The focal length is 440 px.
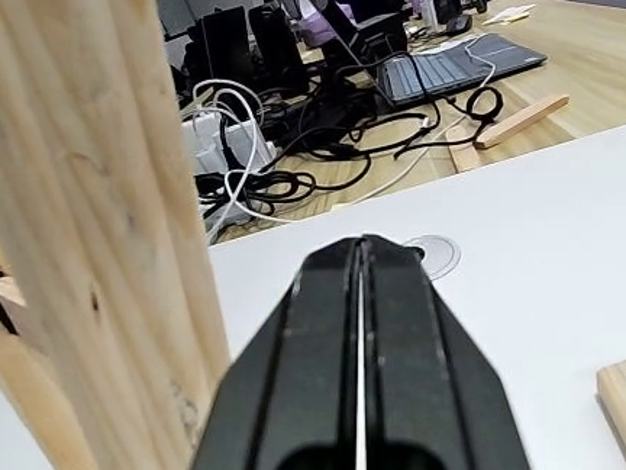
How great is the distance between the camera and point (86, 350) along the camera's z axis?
10.0 cm

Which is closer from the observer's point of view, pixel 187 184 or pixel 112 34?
pixel 112 34

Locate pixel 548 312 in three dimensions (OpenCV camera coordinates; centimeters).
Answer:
(13.8, 4.6, 24.8)

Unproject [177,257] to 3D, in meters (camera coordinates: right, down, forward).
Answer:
(-0.031, 0.005, 0.106)

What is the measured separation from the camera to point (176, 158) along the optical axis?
9.8 cm

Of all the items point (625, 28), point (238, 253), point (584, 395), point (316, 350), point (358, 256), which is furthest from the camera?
point (625, 28)

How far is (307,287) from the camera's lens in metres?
0.078

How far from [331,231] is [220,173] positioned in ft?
0.768

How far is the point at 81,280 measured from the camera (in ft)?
0.306

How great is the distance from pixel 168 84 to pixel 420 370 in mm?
72

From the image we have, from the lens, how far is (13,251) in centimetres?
8.8

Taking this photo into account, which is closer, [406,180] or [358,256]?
[358,256]

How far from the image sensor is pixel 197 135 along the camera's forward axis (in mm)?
613

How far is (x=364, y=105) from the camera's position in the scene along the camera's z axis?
2.452ft

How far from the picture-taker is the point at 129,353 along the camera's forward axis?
0.105 metres

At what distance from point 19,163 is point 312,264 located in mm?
51

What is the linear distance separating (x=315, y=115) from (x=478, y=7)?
839mm

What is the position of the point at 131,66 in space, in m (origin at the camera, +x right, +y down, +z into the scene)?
(-0.032, -0.030, 0.082)

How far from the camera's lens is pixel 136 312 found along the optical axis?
0.336 feet

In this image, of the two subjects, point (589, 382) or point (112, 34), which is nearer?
point (112, 34)

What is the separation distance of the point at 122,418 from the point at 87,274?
3.9 centimetres

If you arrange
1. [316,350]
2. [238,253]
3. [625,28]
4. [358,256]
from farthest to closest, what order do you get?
[625,28] > [238,253] > [358,256] > [316,350]

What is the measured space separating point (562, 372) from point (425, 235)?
16.2 centimetres
